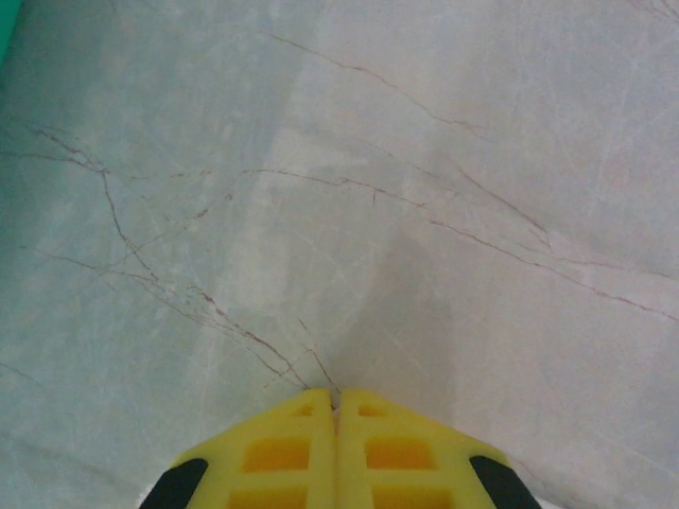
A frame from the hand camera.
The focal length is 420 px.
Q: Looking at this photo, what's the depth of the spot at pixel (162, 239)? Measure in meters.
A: about 0.092 meters
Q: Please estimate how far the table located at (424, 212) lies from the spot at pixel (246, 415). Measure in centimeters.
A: about 6.2 centimeters
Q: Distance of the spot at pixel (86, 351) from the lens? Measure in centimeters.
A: about 9.5 centimeters
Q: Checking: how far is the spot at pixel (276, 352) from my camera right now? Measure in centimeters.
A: about 9.5 centimeters
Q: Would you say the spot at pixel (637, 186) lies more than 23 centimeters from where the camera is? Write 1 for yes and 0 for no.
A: 0
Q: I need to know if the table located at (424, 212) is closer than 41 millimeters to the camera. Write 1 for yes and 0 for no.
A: 0
